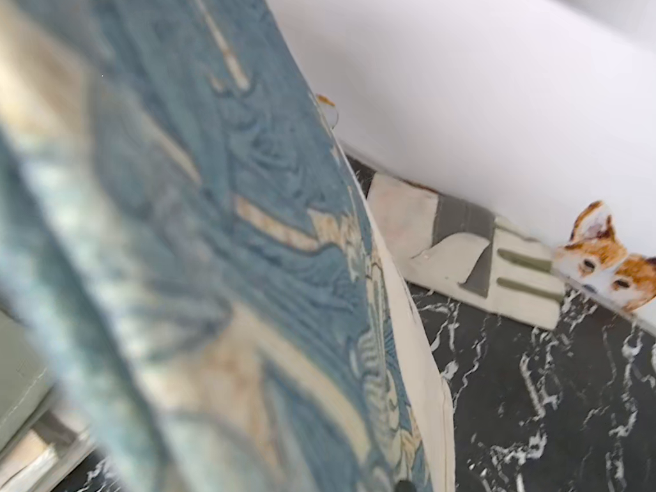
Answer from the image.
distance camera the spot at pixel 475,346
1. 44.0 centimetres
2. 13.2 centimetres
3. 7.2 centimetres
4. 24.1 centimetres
1
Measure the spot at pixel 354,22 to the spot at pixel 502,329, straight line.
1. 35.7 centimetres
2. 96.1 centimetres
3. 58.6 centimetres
1
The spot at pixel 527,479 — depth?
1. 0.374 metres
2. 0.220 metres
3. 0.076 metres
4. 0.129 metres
1
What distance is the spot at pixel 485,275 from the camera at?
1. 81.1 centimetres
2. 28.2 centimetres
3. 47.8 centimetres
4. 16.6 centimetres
3
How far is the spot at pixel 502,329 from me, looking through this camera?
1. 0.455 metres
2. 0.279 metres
1
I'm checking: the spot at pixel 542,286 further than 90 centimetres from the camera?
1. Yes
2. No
2
